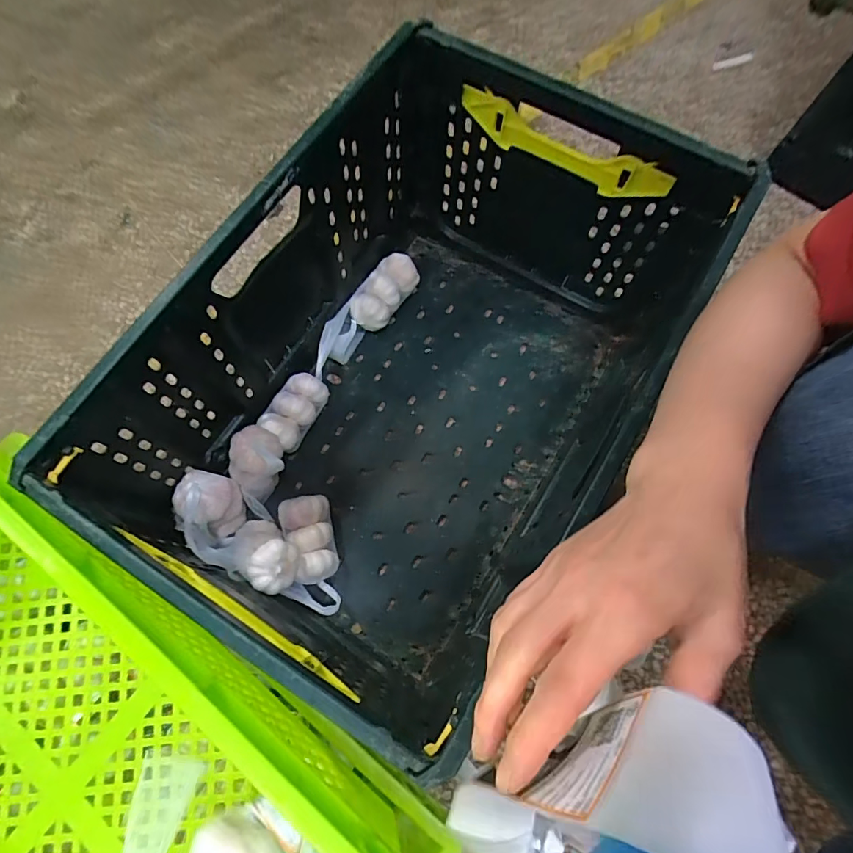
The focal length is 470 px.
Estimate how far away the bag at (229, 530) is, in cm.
55.8
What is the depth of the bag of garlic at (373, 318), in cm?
68.2
